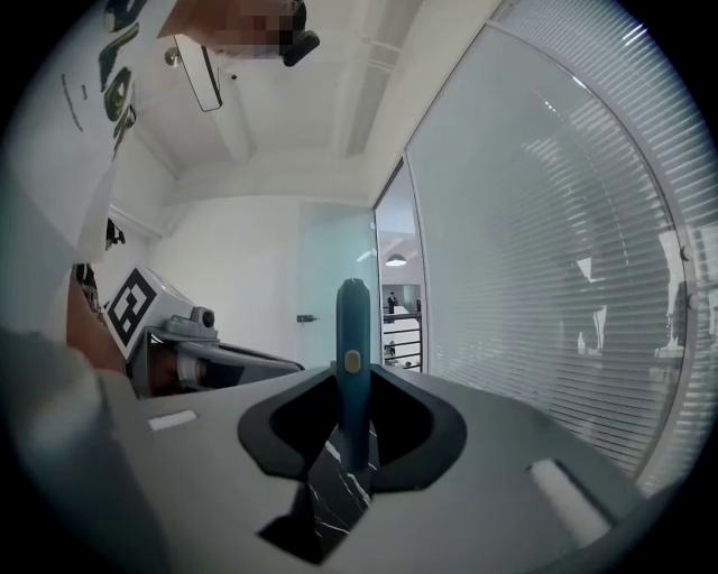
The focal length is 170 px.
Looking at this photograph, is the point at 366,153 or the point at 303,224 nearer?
the point at 303,224

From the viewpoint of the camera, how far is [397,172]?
1467mm

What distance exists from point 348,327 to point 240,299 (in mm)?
1993

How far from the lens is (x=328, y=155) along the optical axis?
2252 millimetres

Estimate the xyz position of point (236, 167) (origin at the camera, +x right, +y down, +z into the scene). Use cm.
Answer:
(-181.8, -169.6, 187.2)

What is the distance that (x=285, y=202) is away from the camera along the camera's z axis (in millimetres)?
1907

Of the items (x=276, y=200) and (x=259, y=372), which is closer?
(x=259, y=372)

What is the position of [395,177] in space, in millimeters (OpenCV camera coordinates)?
(359, -1067, 1538)

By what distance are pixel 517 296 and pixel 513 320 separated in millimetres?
90

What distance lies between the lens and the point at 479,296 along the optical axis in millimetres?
662

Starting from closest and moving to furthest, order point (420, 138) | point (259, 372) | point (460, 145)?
point (259, 372) → point (460, 145) → point (420, 138)

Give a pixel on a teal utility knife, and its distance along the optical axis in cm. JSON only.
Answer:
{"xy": [355, 359], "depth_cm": 8.2}

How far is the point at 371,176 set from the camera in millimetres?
2029

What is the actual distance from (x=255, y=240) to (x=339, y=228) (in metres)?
1.00

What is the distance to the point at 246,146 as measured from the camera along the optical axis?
5.847 ft

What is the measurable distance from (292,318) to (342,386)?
1.79 meters

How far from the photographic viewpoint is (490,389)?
21.25 inches

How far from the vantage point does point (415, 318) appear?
8.112 feet
